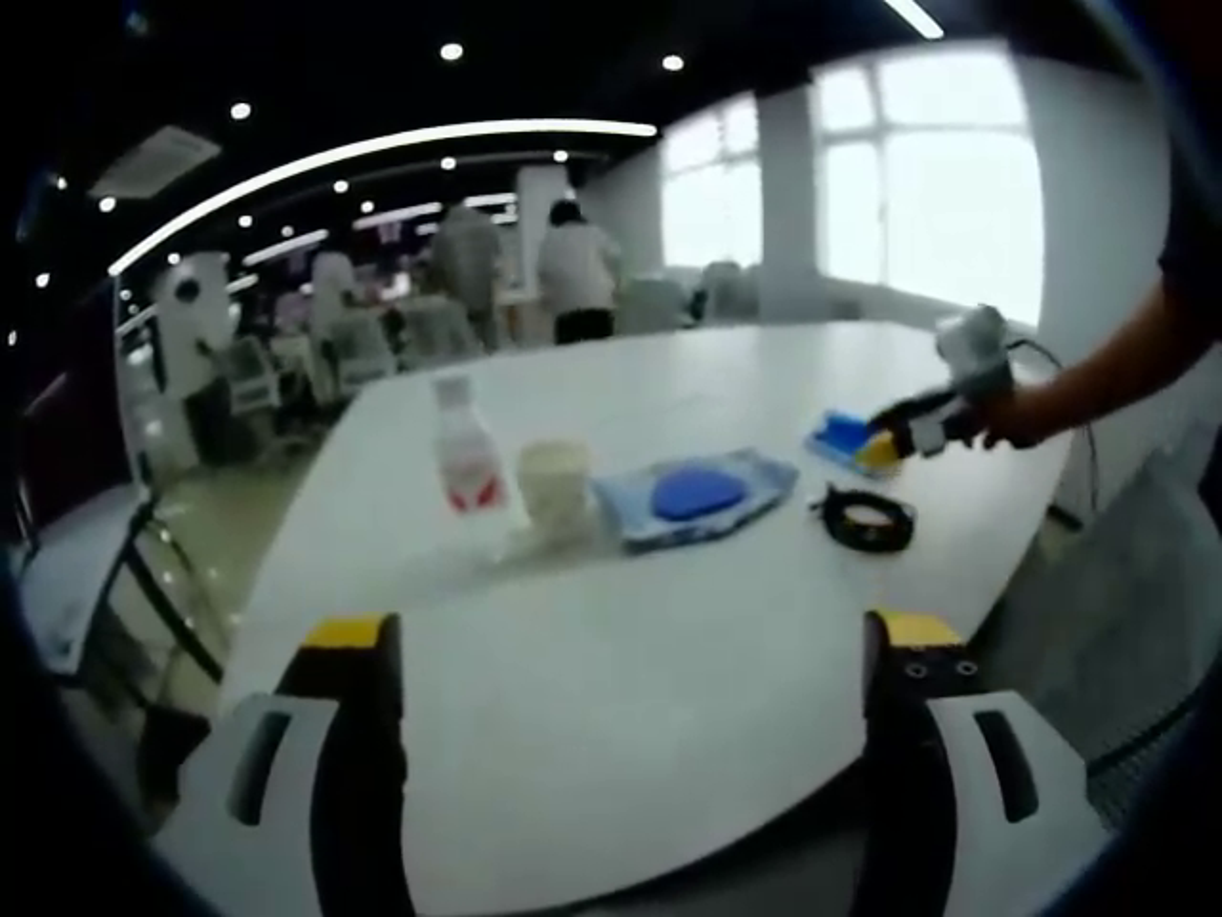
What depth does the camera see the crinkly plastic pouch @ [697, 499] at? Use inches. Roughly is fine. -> The depth is 16in.
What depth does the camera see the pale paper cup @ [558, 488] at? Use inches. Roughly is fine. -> The depth is 13in.
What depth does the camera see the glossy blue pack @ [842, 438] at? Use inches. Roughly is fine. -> The depth is 21in.
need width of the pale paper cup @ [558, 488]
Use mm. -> Somewhere near 59mm.
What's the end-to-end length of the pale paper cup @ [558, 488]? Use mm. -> It's about 97mm long.
